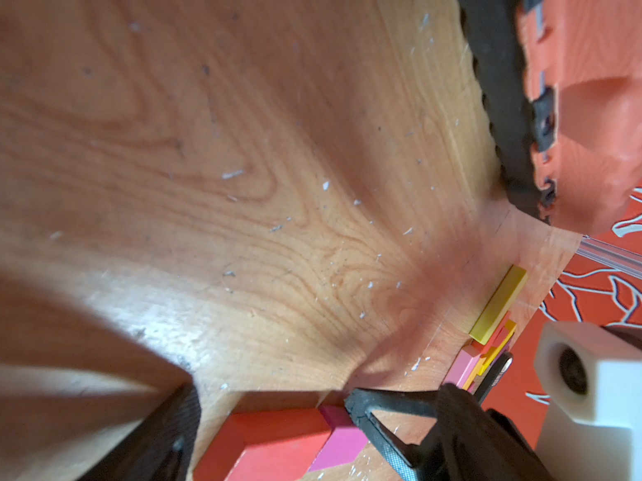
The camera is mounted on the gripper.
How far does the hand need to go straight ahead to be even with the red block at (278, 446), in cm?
0.6cm
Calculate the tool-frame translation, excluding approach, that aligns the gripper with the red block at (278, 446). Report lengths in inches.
0.6in to the left, then 1.6in down
